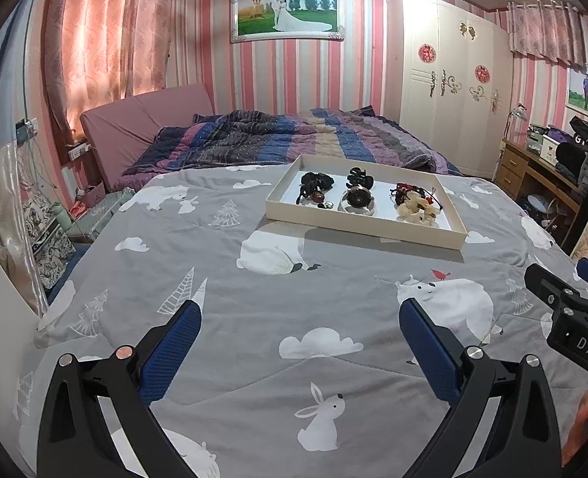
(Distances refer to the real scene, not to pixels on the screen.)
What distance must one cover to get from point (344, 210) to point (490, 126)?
3.05 meters

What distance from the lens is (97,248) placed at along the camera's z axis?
1.076 feet

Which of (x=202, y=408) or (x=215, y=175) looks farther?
(x=215, y=175)

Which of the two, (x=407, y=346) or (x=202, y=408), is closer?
(x=202, y=408)

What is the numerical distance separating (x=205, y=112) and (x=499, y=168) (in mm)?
3383

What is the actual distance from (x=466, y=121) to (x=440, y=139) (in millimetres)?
446

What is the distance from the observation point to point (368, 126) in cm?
193.7

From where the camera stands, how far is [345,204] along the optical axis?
1.409ft

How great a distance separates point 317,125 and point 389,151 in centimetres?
65.8

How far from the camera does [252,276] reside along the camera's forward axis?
0.30 meters

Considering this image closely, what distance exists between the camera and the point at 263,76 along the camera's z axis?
2451mm

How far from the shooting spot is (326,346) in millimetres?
220

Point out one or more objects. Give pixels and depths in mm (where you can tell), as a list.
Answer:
- striped quilt (283,141): 1511 mm
- white band (356,200)
- cluttered wooden desk (534,168)
- shallow cream tray (361,231): 359 mm
- cream scrunchie (416,212): 396 mm
- white wardrobe (444,82): 1803 mm

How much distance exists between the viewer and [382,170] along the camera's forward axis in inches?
20.21

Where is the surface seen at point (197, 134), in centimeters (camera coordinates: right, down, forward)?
(-70.7, -75.5, 155.6)

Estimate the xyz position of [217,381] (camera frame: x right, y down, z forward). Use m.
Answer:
(-0.070, 0.131, 0.188)

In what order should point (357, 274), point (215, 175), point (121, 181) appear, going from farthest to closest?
point (121, 181) > point (215, 175) > point (357, 274)

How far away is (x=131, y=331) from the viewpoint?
0.22 m
